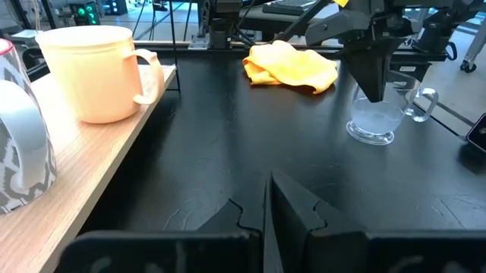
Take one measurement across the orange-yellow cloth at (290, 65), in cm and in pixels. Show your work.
Real span: about 19.3 cm
Endpoints: (245, 58), (337, 73)
Apparent span = sqrt((337 - 245)^2 + (73 - 58)^2) = 93 px
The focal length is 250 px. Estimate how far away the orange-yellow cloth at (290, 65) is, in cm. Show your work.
Distance from the camera = focal length * real span / apparent span = 250 * 19.3 / 93 = 51.9 cm
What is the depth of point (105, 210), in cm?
22.2
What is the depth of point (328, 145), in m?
0.323
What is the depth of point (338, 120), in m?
0.380
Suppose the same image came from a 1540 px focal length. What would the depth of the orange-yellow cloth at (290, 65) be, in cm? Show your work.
Distance from the camera = focal length * real span / apparent span = 1540 * 19.3 / 93 = 319.6 cm
